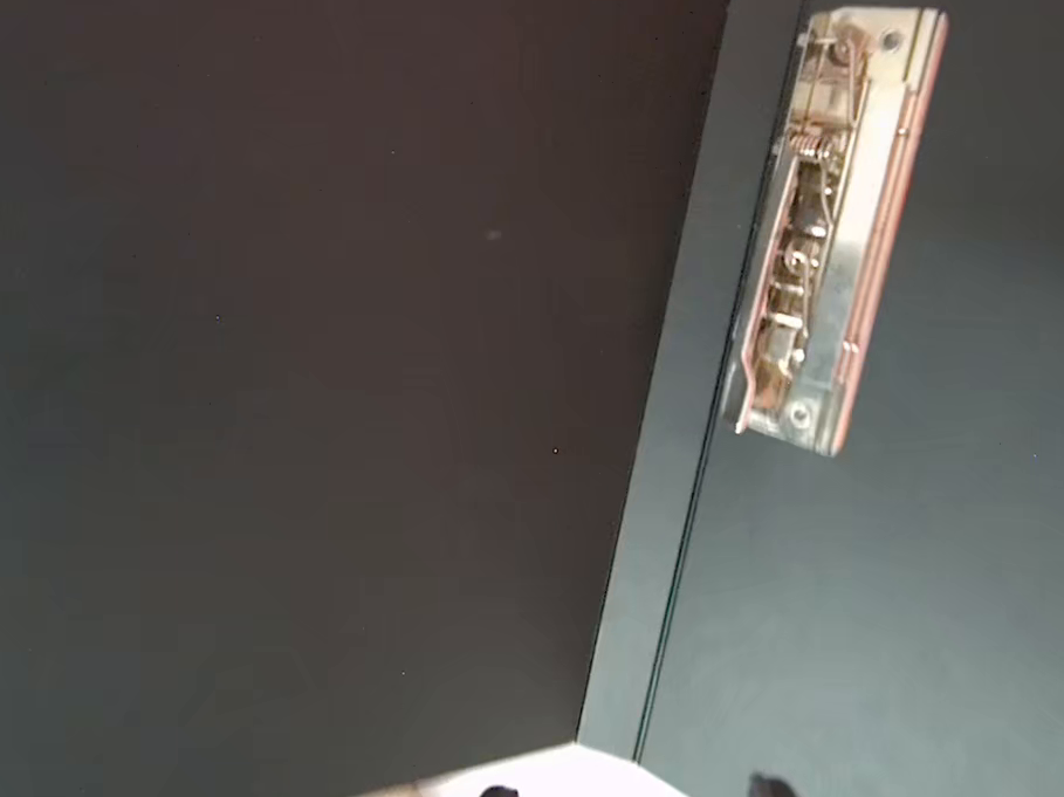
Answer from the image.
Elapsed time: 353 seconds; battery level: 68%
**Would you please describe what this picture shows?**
A shiny metal mechanism with springs and a lever is fixed to a dark, flat panel, beside another dark panel, with a bright white area at the bottom edge.

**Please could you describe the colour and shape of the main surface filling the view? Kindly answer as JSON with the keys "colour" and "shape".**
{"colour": "dark grey to brownish black", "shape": "flat panels"}

**What distance separates the metal clip at pixel (842, 226) from the camera?**
19.4 cm

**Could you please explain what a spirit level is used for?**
A spirit level is used to check whether a surface is horizontal or vertical.

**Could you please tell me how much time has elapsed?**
353 seconds

**1.7 cm: is the metal clip at pixel (842, 226) wider than that? (yes/no)**
yes

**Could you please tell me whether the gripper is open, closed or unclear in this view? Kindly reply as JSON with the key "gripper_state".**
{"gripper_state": "unclear"}

